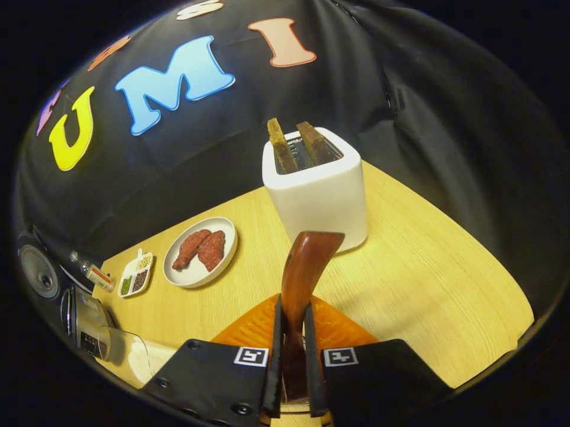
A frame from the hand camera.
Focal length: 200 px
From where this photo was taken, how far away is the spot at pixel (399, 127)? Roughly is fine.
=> about 21 in
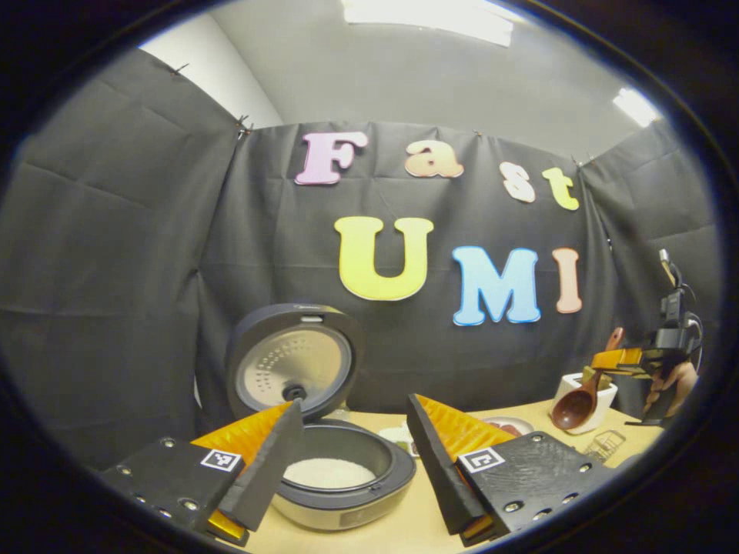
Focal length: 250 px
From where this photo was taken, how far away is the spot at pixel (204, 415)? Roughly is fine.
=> about 28 in
